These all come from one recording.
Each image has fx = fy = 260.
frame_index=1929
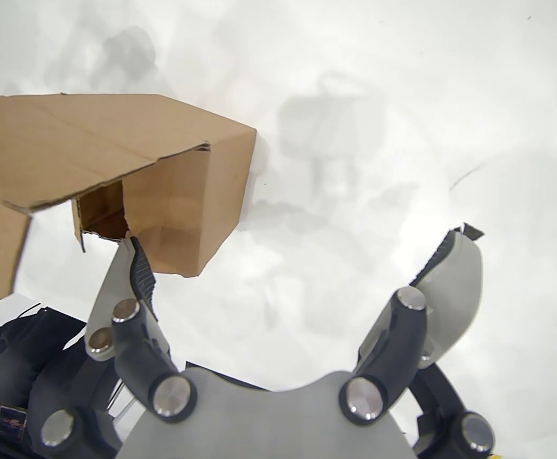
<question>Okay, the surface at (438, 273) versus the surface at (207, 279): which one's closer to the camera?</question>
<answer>surface at (438, 273)</answer>
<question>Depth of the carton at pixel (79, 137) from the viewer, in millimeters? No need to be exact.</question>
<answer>84</answer>
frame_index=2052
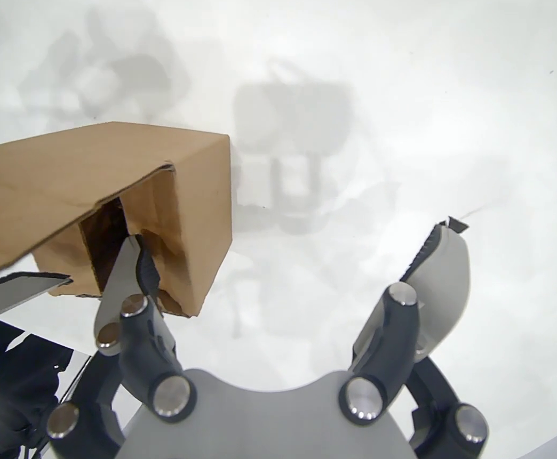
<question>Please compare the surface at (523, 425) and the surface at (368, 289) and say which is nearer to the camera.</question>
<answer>surface at (368, 289)</answer>
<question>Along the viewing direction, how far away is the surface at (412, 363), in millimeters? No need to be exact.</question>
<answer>68</answer>
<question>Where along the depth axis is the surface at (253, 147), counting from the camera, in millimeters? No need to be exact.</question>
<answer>165</answer>
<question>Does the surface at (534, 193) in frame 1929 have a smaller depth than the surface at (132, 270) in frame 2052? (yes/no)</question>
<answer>no</answer>
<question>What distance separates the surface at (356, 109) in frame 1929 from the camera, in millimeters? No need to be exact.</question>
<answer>165</answer>
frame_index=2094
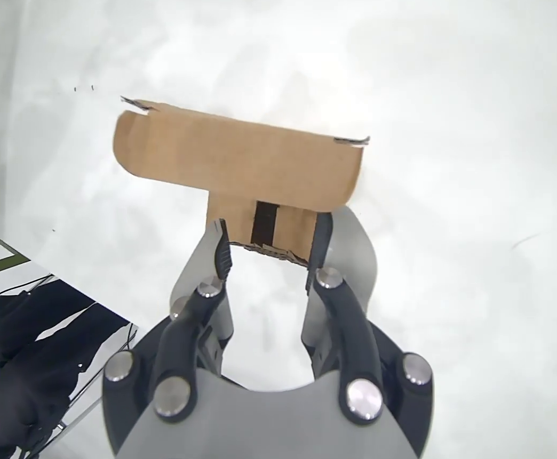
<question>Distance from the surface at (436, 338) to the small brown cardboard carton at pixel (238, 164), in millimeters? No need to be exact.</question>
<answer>277</answer>
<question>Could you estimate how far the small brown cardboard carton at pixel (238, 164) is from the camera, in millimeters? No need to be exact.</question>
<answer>77</answer>
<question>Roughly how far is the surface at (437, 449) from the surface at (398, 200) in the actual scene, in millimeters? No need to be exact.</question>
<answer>312</answer>
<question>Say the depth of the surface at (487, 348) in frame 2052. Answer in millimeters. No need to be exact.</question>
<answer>233</answer>
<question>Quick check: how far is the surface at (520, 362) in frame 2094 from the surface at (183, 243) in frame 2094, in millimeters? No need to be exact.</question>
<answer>372</answer>
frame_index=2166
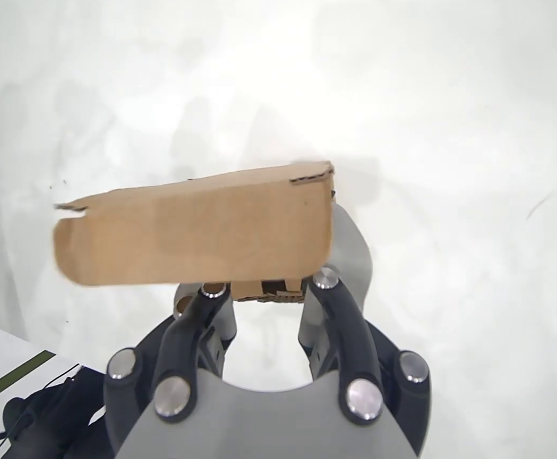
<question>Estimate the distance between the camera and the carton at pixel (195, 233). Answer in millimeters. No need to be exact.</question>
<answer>77</answer>
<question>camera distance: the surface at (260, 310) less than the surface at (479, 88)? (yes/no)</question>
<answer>no</answer>
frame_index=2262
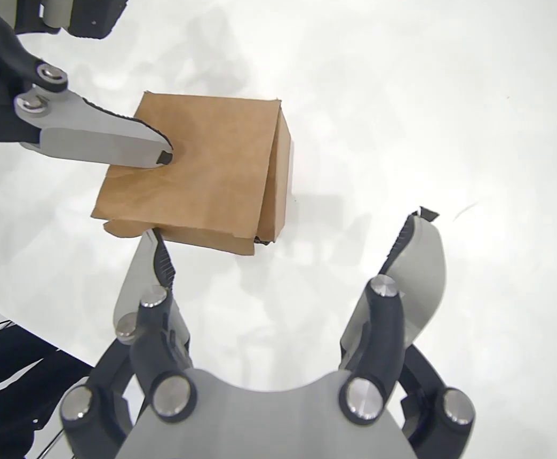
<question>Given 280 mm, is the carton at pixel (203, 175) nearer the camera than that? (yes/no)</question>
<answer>yes</answer>
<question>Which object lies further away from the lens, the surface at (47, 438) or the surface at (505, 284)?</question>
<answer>surface at (47, 438)</answer>
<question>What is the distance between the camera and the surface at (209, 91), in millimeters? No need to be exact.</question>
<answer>217</answer>
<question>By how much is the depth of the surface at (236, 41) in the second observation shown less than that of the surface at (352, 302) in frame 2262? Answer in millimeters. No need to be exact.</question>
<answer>98</answer>
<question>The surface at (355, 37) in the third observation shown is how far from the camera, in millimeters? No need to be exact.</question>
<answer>193</answer>
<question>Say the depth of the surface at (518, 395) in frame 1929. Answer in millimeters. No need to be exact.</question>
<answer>247</answer>
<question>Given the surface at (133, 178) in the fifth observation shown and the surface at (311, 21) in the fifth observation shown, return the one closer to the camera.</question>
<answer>surface at (133, 178) in the fifth observation shown</answer>
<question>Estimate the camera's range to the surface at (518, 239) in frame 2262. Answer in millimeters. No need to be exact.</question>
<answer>210</answer>
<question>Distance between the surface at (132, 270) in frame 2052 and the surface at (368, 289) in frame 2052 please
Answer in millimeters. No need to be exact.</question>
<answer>177</answer>
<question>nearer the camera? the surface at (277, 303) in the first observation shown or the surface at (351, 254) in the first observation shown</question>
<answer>surface at (351, 254) in the first observation shown</answer>
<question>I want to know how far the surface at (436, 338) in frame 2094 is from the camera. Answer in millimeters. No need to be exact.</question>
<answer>253</answer>
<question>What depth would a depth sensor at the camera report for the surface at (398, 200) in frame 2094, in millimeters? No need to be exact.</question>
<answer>223</answer>
